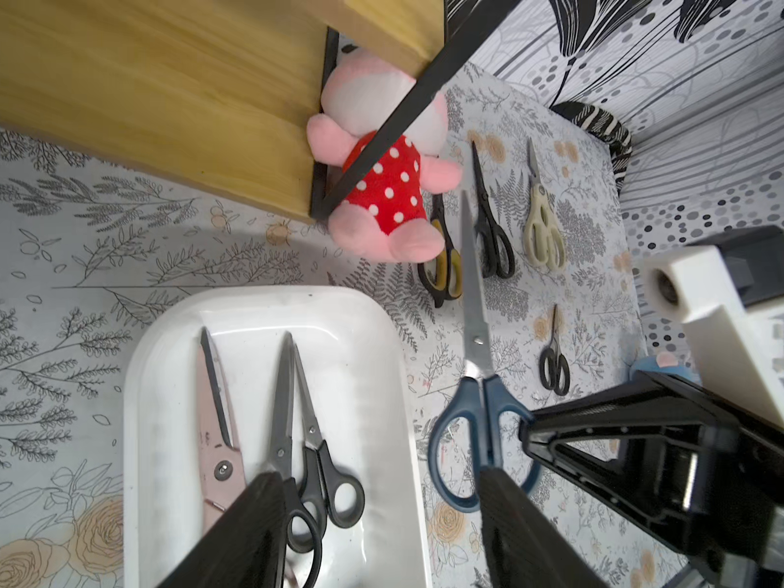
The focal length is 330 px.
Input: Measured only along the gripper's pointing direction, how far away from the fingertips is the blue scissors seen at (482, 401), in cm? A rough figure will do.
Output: ~8 centimetres
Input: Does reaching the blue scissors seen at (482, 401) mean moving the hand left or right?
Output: right
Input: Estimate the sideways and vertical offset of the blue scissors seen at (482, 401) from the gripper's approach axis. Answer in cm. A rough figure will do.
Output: right: 6 centimetres and down: 5 centimetres
